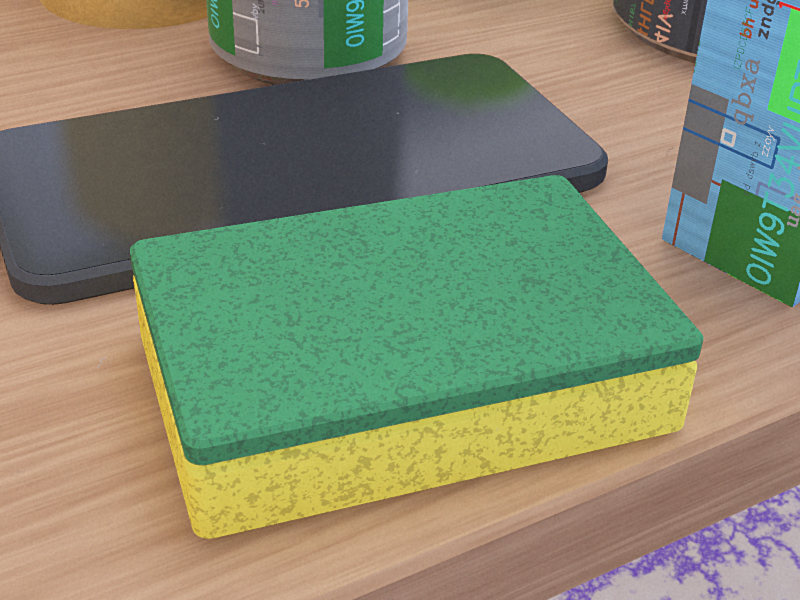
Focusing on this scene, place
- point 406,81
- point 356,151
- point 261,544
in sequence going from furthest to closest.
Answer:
point 406,81
point 356,151
point 261,544

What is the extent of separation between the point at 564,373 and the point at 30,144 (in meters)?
0.169

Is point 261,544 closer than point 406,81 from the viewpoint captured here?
Yes

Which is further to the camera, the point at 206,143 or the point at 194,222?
the point at 206,143

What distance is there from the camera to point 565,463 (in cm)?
23.4

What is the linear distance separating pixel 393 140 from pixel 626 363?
12.1cm

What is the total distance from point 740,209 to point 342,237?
9.6cm

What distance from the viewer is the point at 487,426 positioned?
0.721ft

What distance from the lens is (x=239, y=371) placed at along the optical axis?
0.704 ft

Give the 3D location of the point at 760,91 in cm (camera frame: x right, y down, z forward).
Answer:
(8.0, -4.6, 26.0)

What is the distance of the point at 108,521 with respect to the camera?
218mm

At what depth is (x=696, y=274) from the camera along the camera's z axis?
288 millimetres

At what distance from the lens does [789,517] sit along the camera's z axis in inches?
45.89

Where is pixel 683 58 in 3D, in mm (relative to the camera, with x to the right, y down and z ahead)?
(93, -79, 386)

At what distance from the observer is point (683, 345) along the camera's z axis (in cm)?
22.5

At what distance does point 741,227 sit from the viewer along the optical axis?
0.914 ft

